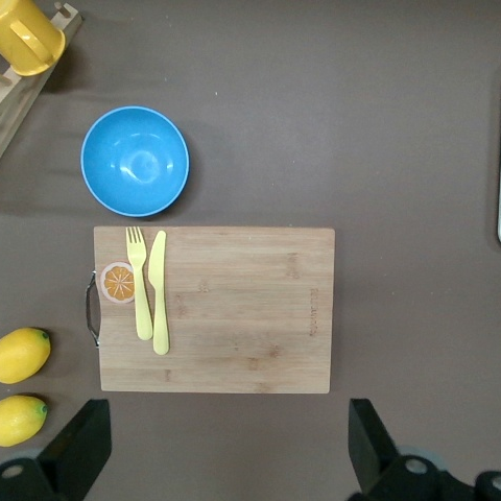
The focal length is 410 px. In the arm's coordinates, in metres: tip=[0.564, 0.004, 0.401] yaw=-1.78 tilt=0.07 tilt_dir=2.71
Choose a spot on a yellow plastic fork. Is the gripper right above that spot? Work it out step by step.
Yellow plastic fork: pixel (135, 237)
Spot straight below the gripper: (252, 255)
Offset right in the picture ~ -0.158 m
Offset up in the picture ~ 0.028 m
Picture right, in the arm's axes = (cos(yaw), sin(yaw)) = (cos(-1.78), sin(-1.78)) = (-0.208, -0.978)
Picture up, in the arm's axes = (-sin(yaw), cos(yaw)) = (0.978, -0.208)
Move = offset right * picture right + offset up * picture up = -0.158 * (-0.208, -0.978) + 0.028 * (0.978, -0.208) = (0.060, 0.149) m
Target = tip + move = (0.564, 0.004) + (0.060, 0.149) = (0.624, 0.153) m
Length of the move = sqrt(0.060**2 + 0.149**2) = 0.161 m
Lined up (within 0.02 m)? 0.161 >= 0.02, so no
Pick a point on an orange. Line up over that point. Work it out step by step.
Orange: pixel (117, 281)
Spot straight below the gripper: (252, 255)
Offset right in the picture ~ -0.187 m
Offset up in the picture ~ -0.031 m
Picture right, in the arm's axes = (cos(yaw), sin(yaw)) = (cos(-1.78), sin(-1.78)) = (-0.208, -0.978)
Picture up, in the arm's axes = (-sin(yaw), cos(yaw)) = (0.978, -0.208)
Move = offset right * picture right + offset up * picture up = -0.187 * (-0.208, -0.978) + (-0.031) * (0.978, -0.208) = (0.009, 0.189) m
Target = tip + move = (0.564, 0.004) + (0.009, 0.189) = (0.573, 0.193) m
Length of the move = sqrt(0.009**2 + 0.189**2) = 0.189 m
Lined up to begin with (within 0.02 m)? 0.189 >= 0.02, so no
